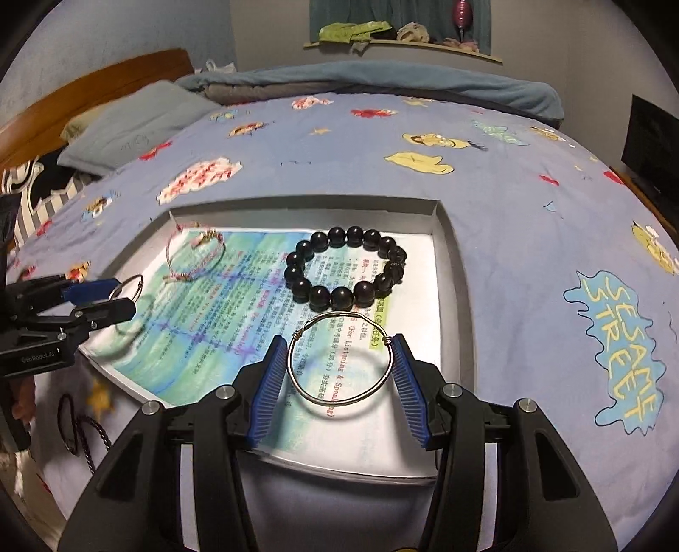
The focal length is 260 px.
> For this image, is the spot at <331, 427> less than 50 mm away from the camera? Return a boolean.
False
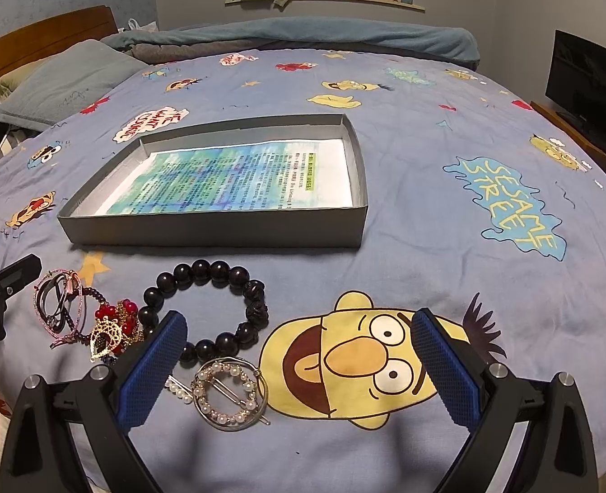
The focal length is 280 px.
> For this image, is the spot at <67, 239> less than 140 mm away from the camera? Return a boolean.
False
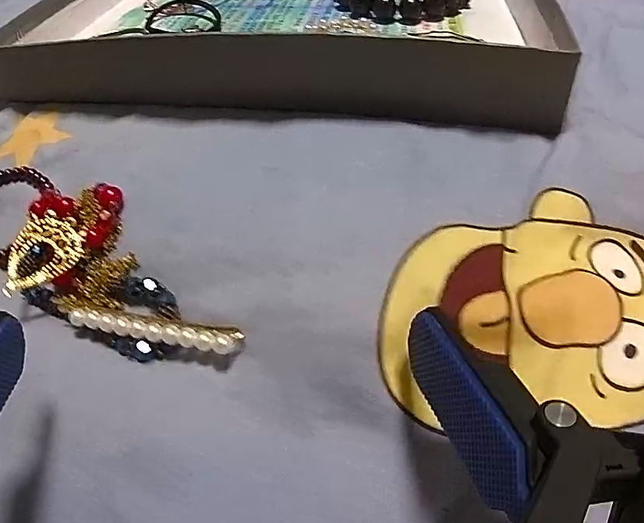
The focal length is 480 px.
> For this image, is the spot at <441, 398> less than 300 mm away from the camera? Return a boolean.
True
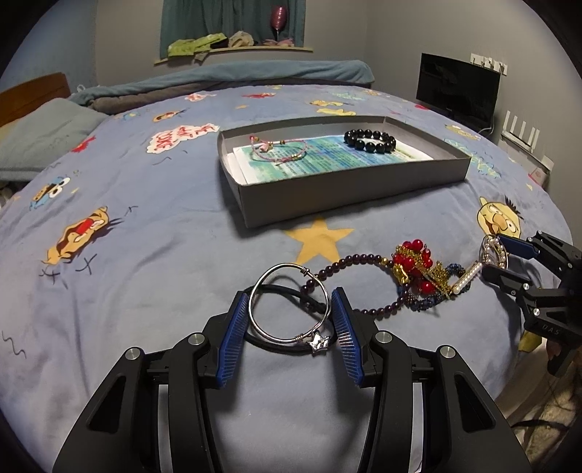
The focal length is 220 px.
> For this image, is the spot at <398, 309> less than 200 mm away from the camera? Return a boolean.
True
